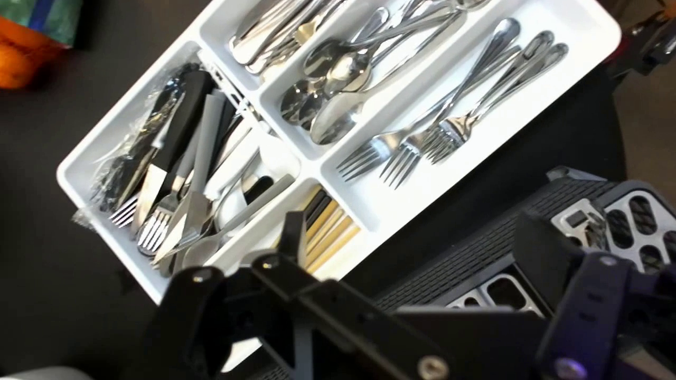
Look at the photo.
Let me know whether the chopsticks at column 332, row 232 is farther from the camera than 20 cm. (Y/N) Y
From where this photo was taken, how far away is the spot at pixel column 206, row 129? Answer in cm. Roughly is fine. 40
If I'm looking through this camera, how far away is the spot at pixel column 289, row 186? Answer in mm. 403
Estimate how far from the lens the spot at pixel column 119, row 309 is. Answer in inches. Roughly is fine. 19
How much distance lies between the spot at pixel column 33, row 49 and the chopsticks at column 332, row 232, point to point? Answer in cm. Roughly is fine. 40
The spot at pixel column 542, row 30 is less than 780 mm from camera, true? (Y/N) Y
